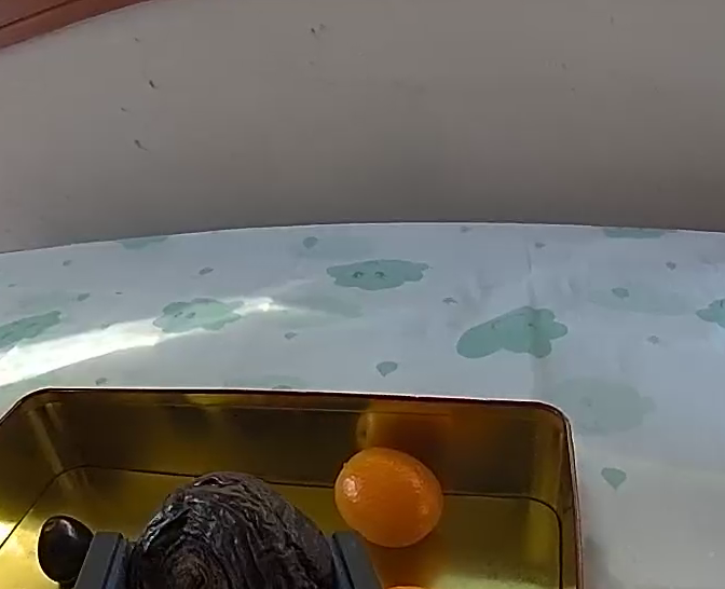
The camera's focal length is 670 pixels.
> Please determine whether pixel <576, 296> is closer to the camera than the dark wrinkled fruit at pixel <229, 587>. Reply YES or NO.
NO.
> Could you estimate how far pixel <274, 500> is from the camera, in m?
0.108 meters.
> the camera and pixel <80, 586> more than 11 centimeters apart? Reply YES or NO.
NO.
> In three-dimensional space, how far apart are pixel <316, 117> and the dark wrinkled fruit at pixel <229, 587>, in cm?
57.5 centimeters.
